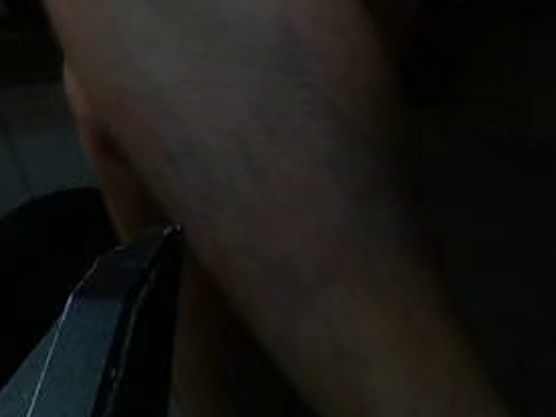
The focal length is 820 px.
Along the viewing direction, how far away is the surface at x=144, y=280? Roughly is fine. 4 in
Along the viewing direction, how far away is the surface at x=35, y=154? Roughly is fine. 36 in
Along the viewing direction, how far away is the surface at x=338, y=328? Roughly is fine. 12 in
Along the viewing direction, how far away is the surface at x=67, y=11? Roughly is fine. 14 in
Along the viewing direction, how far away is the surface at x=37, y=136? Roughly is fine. 36 in
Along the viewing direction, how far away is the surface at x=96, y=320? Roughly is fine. 3 in
